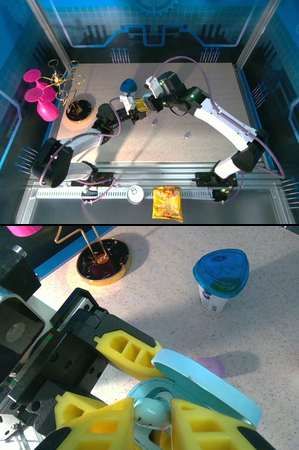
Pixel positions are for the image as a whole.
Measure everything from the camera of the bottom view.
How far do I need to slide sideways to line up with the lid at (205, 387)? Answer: right: 2.1 centimetres
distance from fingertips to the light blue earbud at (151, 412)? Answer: roughly 0.3 centimetres
